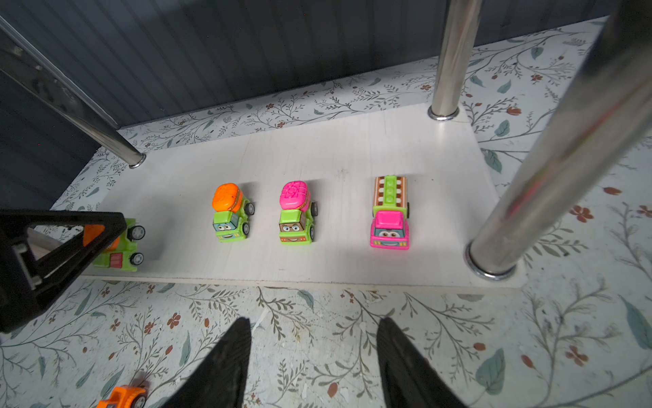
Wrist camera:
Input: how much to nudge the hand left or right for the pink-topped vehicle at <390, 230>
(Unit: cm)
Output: Just about 6 cm right.
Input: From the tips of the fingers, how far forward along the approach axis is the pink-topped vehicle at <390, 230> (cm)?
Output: 8 cm from the fingertips.
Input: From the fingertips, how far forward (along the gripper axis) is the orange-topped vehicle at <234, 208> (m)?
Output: Estimated 0.14 m.
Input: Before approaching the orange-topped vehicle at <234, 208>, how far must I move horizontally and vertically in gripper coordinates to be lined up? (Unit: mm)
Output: Go 76 mm left and 22 mm down.
